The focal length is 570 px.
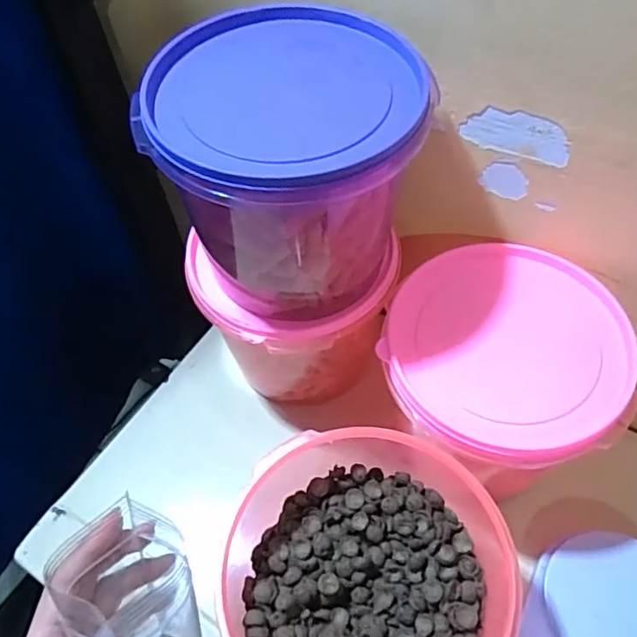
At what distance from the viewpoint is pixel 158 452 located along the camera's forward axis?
652mm

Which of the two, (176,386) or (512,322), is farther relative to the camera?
(176,386)

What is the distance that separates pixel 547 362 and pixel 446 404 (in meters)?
0.098

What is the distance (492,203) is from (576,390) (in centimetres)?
18.8

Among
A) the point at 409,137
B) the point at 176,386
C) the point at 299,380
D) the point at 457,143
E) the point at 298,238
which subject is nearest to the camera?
the point at 409,137

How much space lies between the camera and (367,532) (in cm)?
46.7

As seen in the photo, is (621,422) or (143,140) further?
(621,422)

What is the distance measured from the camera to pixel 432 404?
464mm

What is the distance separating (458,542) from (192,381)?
0.382 metres

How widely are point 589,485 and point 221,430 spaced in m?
0.420

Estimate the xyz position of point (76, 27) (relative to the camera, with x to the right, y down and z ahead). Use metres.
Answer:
(-0.252, -0.303, 0.598)

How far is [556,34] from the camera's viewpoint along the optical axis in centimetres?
41.8

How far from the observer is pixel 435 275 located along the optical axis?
534mm

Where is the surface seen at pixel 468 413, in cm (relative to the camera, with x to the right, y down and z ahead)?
(12.2, 7.7, 46.2)

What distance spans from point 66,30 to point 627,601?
2.533 ft

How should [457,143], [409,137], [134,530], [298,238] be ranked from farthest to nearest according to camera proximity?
[457,143]
[298,238]
[409,137]
[134,530]

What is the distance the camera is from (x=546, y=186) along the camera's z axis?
49.2 centimetres

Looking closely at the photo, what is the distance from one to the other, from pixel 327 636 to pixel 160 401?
364mm

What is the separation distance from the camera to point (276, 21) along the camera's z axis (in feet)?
1.518

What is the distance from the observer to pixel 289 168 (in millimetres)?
384

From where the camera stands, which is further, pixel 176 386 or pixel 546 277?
pixel 176 386

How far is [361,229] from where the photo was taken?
0.450 m

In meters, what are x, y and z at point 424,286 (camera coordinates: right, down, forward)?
(0.098, -0.029, 0.526)
